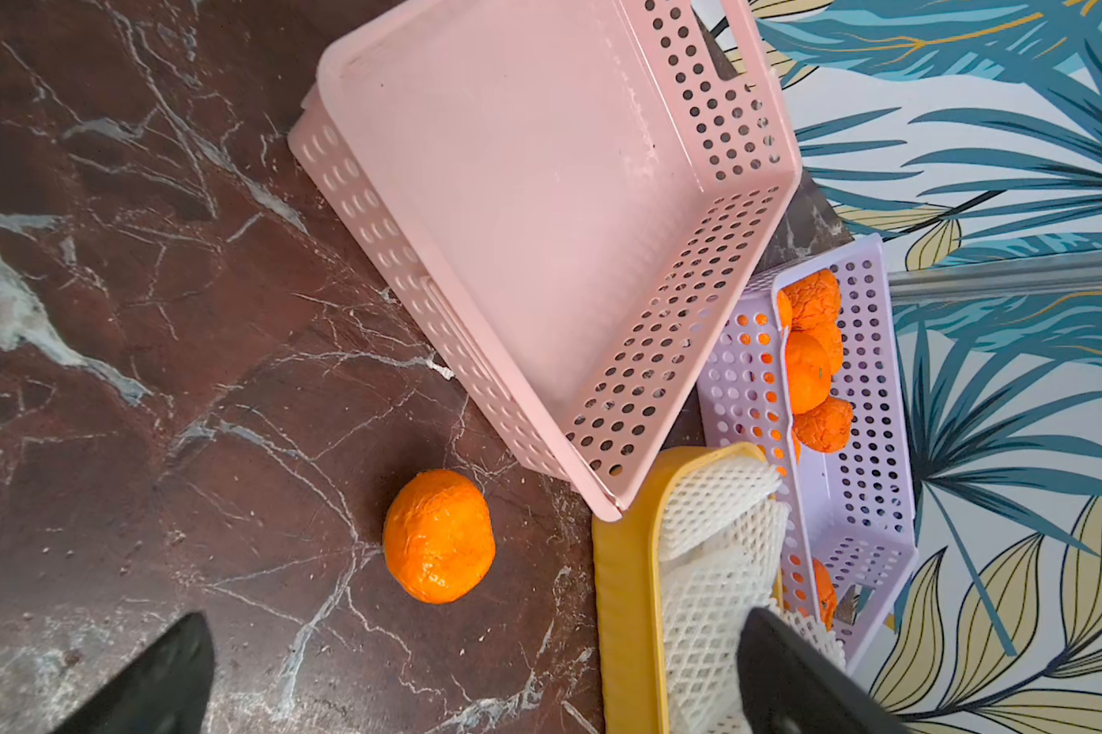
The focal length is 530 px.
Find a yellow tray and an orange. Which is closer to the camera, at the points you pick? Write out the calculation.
Yellow tray: pixel (626, 539), depth: about 35.6 cm
Orange: pixel (441, 545), depth: about 27.0 cm
Depths: 27.0 < 35.6
Closer: orange
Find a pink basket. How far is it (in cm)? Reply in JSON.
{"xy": [557, 183], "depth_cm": 38.3}
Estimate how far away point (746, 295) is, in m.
0.424
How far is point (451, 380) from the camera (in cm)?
32.7
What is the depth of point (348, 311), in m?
0.289
